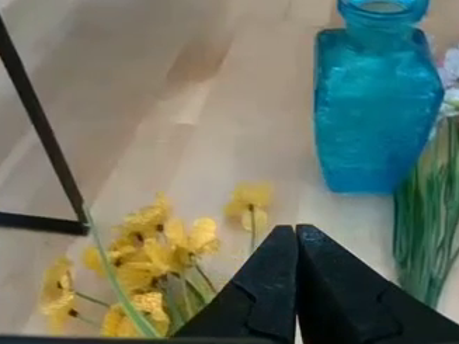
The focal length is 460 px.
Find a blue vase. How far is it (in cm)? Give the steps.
Position in the image: (379, 90)
Edges: (315, 86), (441, 86)
Size in the image = 441 - 315 = 126 px
True size ≈ 6.5 cm
Depth = focal length × true size / size in the image = 460 × 6.5 / 126 = 23.7 cm
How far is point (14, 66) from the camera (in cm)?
21.7
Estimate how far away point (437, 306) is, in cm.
24.4
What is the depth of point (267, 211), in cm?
30.0
